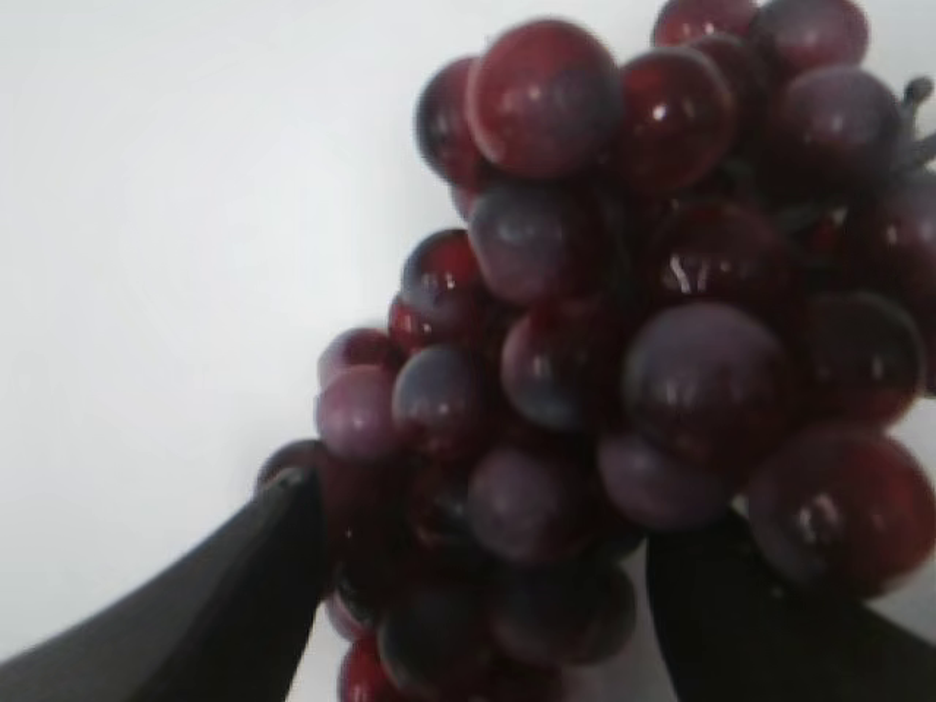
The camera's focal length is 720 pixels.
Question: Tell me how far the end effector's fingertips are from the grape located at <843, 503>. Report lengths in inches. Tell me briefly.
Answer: My estimate: 2.3 in.

